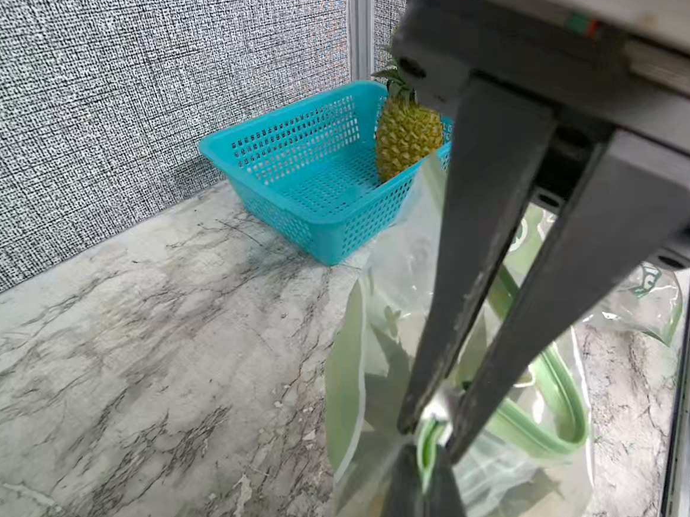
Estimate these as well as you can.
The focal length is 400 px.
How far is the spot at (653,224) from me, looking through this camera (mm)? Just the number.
68
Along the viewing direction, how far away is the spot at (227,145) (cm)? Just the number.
59.3
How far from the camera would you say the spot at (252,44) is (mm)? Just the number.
685
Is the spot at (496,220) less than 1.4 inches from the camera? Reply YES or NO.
NO
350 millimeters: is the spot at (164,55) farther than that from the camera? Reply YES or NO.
YES
